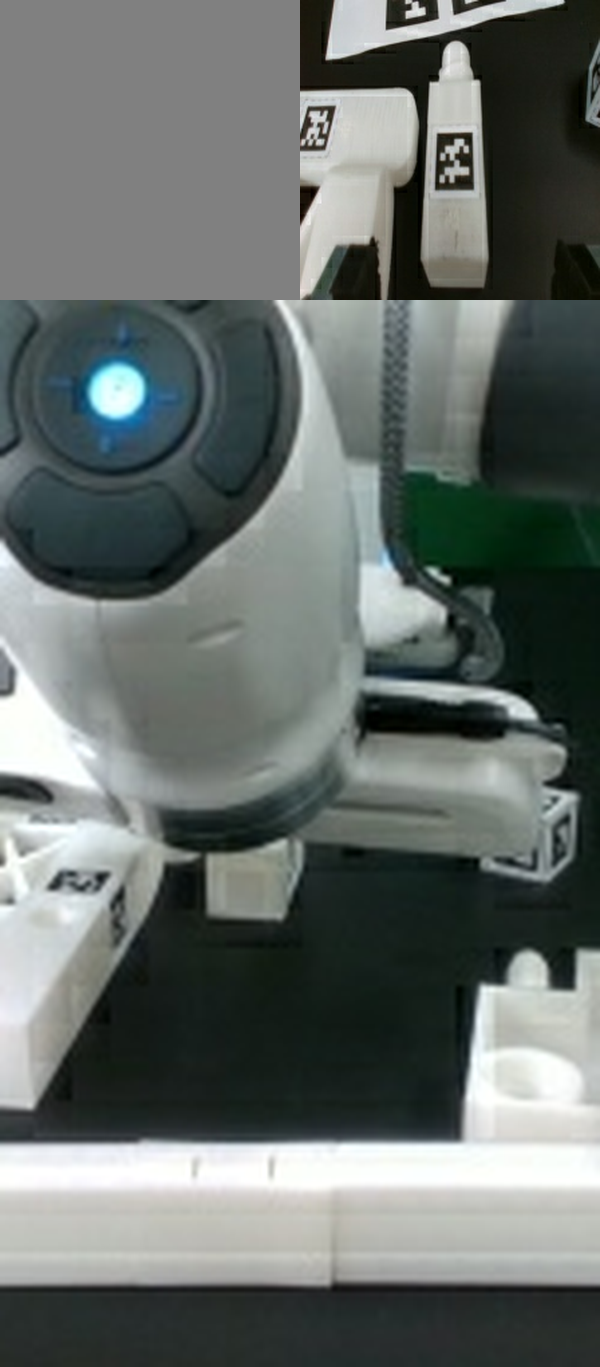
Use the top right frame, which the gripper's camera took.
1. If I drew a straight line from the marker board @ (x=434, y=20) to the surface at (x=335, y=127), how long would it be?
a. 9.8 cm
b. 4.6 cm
a.
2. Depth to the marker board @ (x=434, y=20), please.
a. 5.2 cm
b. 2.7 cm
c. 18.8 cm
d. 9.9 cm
c.
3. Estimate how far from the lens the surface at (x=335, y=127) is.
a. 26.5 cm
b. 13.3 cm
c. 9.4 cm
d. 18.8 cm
b.
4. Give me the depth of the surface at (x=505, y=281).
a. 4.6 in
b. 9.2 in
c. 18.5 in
a.
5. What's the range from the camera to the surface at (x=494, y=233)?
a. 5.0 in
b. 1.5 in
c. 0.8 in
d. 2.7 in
a.
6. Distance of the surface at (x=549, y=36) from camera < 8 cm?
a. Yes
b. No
b.
